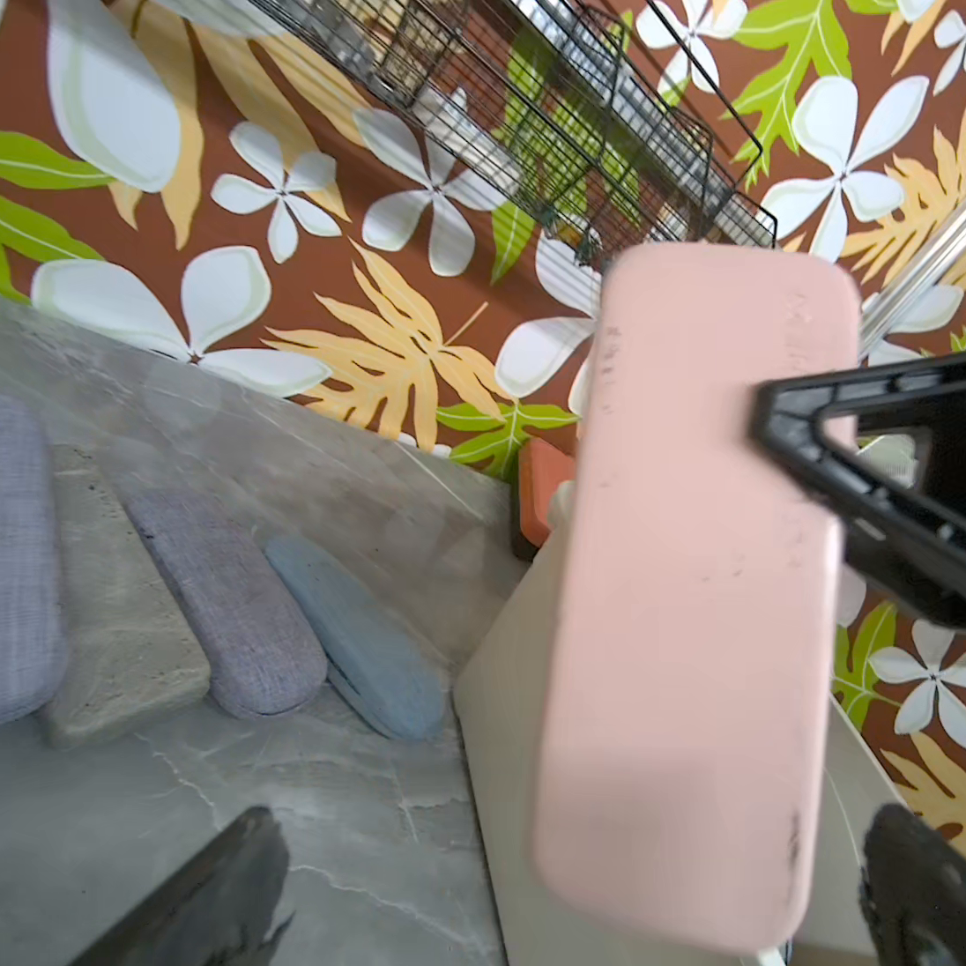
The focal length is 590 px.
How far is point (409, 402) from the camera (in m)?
0.667
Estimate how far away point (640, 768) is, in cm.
13.9
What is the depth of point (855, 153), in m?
0.674
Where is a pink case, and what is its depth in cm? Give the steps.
Location: (695, 603)
Endpoints: (563, 581), (834, 610)
Span in the image = √((834 - 563)² + (610 - 581)²) = 273 px
Actual span ≈ 6.5 cm
Depth = focal length · actual span / span in the image = 590 · 6.5 / 273 = 14.0 cm
